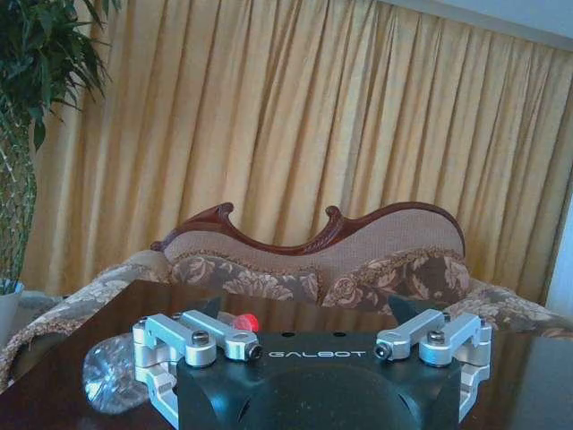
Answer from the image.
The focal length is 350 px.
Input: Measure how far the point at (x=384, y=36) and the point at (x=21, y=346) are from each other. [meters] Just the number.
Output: 2.533
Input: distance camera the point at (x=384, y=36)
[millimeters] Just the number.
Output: 2373
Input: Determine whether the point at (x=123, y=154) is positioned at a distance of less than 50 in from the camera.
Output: no
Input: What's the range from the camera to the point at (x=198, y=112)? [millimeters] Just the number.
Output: 2247
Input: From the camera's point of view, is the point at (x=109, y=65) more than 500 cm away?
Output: no
